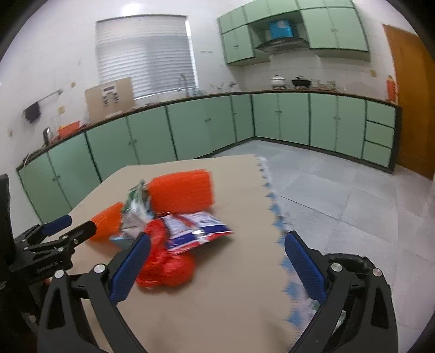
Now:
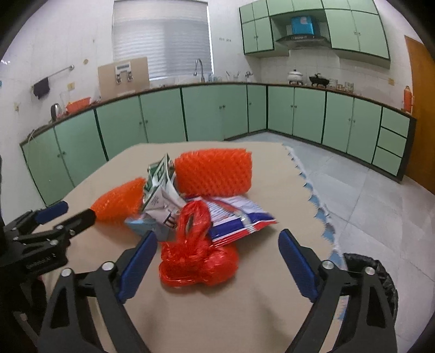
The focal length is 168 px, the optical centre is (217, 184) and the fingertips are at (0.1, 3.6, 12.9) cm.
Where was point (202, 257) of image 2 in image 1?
[161, 263]
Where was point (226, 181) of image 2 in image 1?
[190, 200]
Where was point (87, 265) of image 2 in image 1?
[79, 269]
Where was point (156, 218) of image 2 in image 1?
[132, 235]
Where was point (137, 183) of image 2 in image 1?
[116, 207]
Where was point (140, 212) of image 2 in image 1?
[120, 230]
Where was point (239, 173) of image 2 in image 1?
[200, 192]
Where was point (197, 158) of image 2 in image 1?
[164, 182]
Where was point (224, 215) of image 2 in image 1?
[183, 229]
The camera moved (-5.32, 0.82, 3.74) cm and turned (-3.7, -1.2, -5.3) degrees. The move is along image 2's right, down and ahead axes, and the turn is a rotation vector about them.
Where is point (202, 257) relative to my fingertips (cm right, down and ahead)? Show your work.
Same point in image 1: (161, 263)
Lens distortion: too large to triangulate
Depth by eye ≈ 13.2 cm
Right of the camera ≈ -1.3 cm
Down from the camera ≈ 6.1 cm
Offset = (right, down, depth) - fingertips = (-1.3, 6.1, 13.2) - (0.1, 3.6, 12.9) = (-1.4, 2.5, 0.3) cm
Would the fingertips close on that exact spot? no
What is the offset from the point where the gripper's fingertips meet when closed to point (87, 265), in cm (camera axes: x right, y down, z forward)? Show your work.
Same point in image 1: (79, 269)
Lens distortion: too large to triangulate
Depth by eye ≈ 15.6 cm
Right of the camera ≈ -17.7 cm
Down from the camera ≈ 11.0 cm
Offset = (right, down, depth) - fingertips = (-17.7, 11.0, 15.6) - (0.1, 3.6, 12.9) = (-17.8, 7.4, 2.7) cm
Would the fingertips close on that exact spot? no
